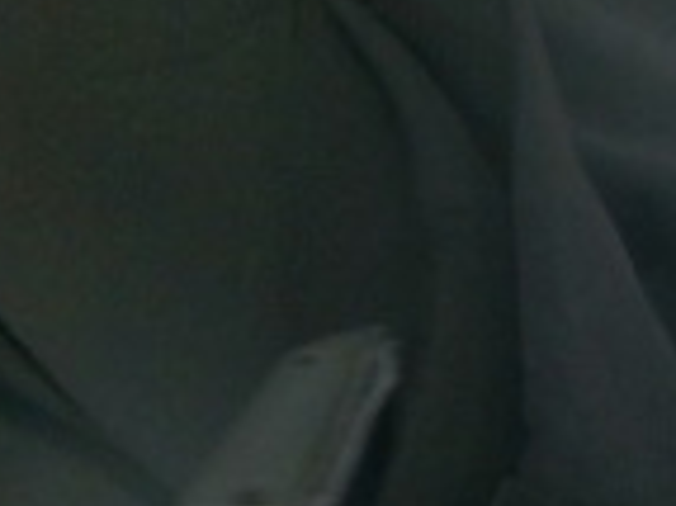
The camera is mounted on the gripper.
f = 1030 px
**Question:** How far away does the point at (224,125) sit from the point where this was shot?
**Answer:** 0.154 m.

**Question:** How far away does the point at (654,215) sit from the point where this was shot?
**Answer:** 0.122 m.

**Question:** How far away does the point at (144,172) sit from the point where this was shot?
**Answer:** 0.154 m.

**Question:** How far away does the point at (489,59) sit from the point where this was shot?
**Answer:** 0.147 m.

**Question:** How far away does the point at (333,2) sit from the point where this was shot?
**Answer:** 0.158 m.

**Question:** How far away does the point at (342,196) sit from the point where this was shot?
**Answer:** 0.144 m.

